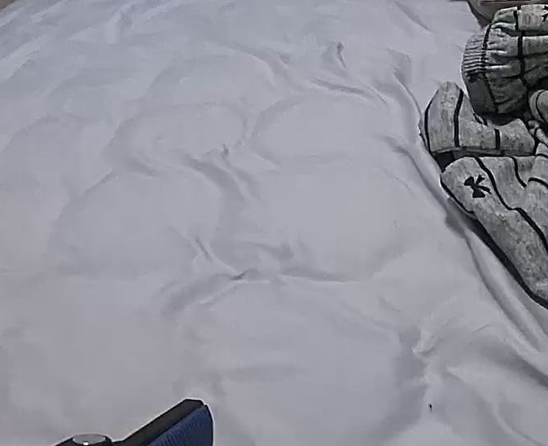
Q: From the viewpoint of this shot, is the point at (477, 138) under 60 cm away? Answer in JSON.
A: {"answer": true}
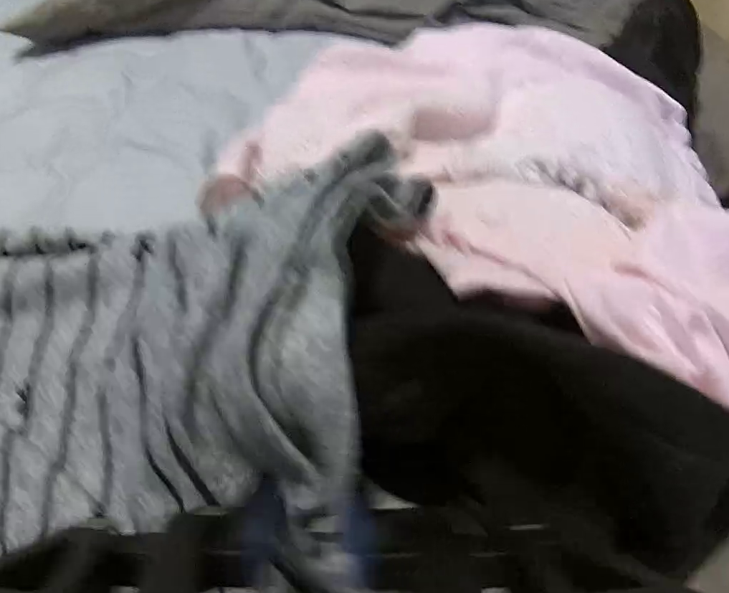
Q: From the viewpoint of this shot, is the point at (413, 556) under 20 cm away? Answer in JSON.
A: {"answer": true}
